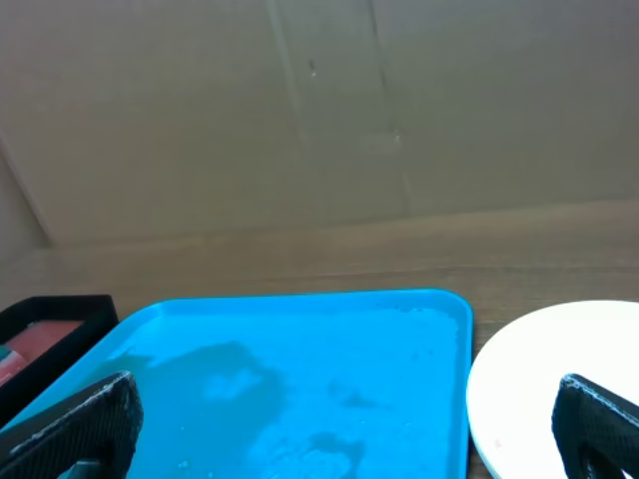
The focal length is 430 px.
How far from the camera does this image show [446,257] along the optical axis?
0.506 metres

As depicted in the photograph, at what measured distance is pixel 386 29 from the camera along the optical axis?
54.4 centimetres

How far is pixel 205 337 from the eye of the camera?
18.96 inches

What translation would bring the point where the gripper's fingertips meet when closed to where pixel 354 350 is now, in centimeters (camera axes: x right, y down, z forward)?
(2.7, 6.6, 29.6)

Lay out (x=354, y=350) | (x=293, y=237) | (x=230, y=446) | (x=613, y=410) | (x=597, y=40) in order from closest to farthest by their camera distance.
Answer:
1. (x=613, y=410)
2. (x=230, y=446)
3. (x=354, y=350)
4. (x=597, y=40)
5. (x=293, y=237)

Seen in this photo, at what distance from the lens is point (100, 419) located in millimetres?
83

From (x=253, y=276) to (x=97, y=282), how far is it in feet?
0.989

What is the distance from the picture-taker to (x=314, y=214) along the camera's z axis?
70.9cm

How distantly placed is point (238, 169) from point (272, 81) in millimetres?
160

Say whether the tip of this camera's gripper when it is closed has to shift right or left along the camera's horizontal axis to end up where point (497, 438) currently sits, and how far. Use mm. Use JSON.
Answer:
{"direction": "right", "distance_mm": 107}

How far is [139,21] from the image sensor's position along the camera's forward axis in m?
0.676

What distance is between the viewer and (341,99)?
60.8cm

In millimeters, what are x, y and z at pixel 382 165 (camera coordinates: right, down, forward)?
(94, -108, 628)

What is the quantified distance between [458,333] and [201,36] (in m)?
0.556

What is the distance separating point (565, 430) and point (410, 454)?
0.218 m

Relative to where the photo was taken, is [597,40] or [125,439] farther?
[597,40]

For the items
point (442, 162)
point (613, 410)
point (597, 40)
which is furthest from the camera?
point (442, 162)

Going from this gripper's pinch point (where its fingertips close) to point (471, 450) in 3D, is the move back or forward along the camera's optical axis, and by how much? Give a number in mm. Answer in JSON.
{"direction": "forward", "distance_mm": 173}

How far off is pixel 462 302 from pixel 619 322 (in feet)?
0.415

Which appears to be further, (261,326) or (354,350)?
(261,326)

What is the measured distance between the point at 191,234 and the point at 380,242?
1.319 feet

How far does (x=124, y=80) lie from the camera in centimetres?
73.4

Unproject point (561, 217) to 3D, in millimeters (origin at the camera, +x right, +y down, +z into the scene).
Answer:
(302, -28, 519)

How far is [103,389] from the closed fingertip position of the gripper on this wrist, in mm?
48

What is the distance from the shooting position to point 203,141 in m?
0.729

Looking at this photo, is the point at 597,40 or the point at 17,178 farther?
the point at 17,178

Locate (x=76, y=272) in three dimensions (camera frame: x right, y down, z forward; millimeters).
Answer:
(-437, 59, 804)
